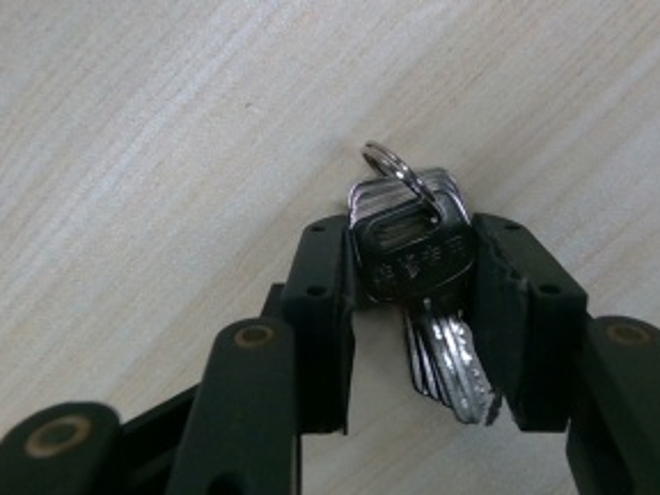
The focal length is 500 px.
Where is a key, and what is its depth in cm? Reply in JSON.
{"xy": [413, 241], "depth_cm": 8.8}
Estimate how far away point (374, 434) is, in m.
0.120
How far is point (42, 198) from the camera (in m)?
0.110
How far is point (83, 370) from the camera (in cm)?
11.7
